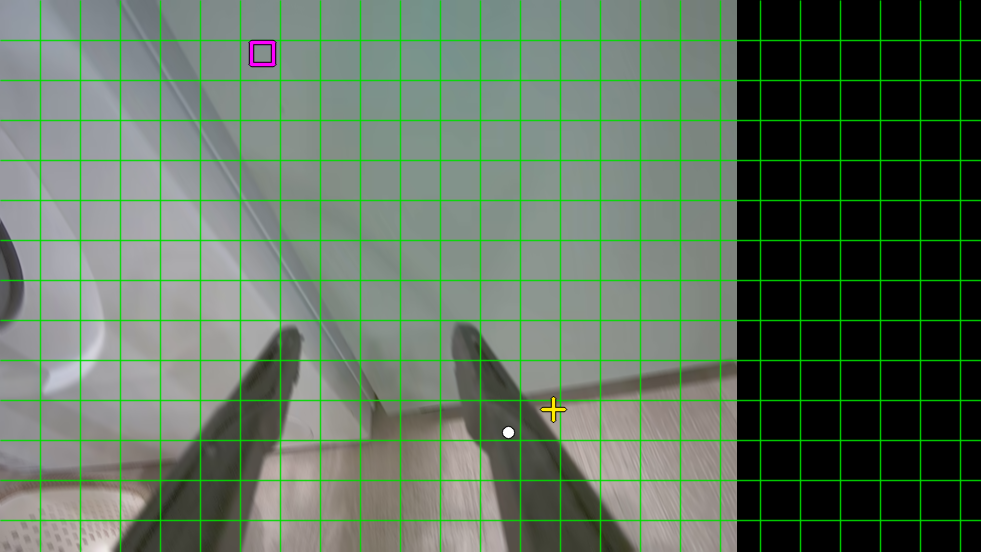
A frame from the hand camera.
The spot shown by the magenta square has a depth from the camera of 6.4 in.
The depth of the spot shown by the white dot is 2.8 in.
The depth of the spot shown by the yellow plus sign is 17.6 in.
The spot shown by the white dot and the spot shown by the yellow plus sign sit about 17.6 in from each other.
